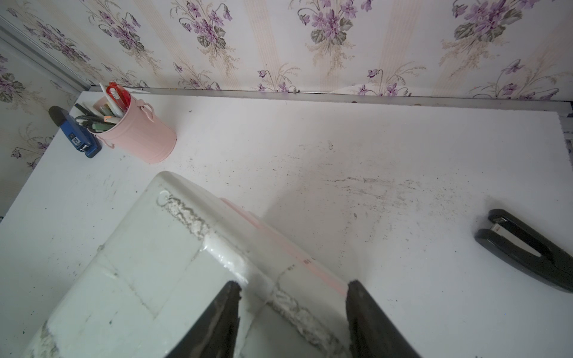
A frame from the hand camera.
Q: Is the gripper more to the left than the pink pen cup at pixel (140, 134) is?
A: No.
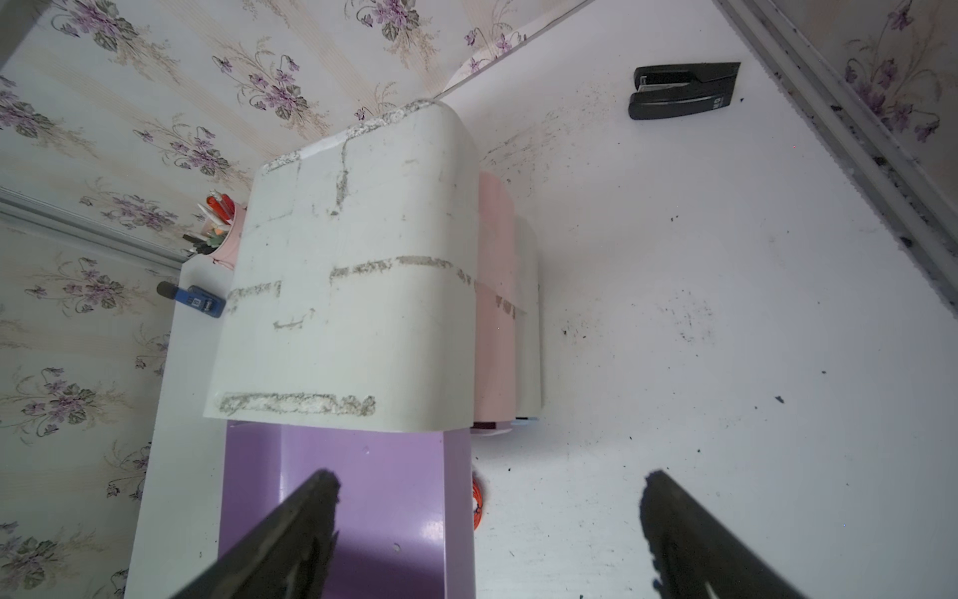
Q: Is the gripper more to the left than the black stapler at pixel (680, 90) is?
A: Yes.
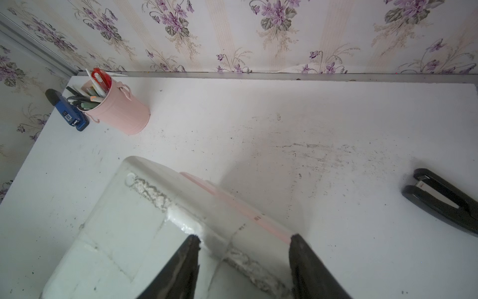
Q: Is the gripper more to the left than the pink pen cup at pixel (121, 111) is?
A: No.
